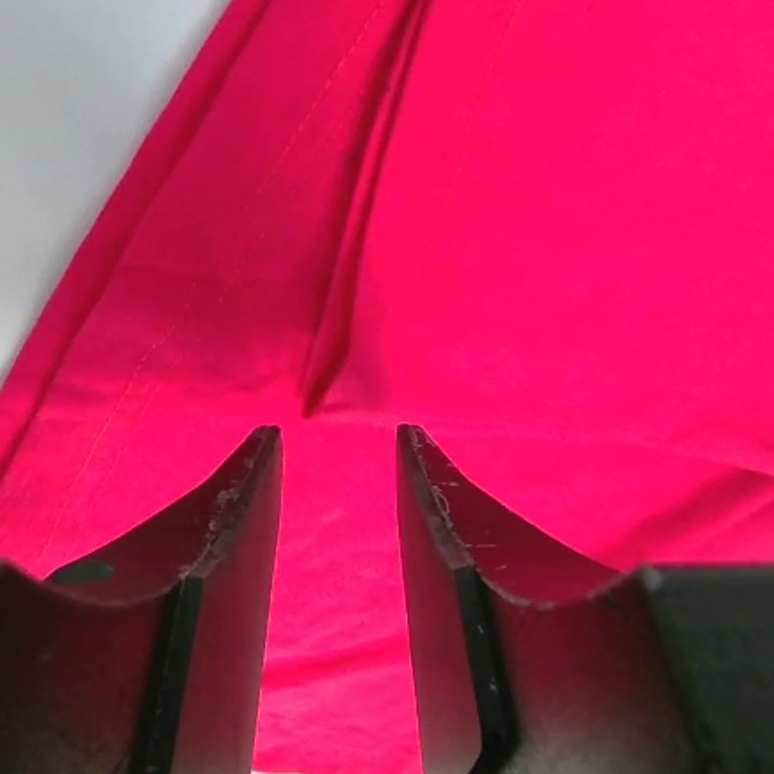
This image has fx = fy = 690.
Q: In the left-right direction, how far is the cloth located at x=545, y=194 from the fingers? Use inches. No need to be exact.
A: Best guess: 2 in to the right.
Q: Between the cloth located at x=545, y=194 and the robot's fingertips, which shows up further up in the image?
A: The cloth located at x=545, y=194 is further up in the image.
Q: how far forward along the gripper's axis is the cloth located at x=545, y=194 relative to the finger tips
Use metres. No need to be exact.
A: Approx. 0.04 m.
